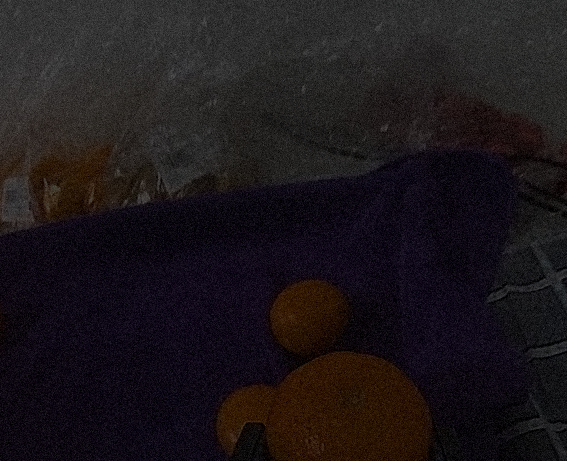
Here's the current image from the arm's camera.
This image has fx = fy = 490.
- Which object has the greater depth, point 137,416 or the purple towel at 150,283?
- The purple towel at 150,283.
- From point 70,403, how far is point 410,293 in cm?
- ~16.7 centimeters.
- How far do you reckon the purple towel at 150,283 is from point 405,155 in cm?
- ~16.2 centimeters.
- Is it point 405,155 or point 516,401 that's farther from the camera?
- Point 405,155.
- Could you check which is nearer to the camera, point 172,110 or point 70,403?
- Point 70,403.
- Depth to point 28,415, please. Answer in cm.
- ~20.6 centimeters.
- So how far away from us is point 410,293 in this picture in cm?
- ~19.5 centimeters.
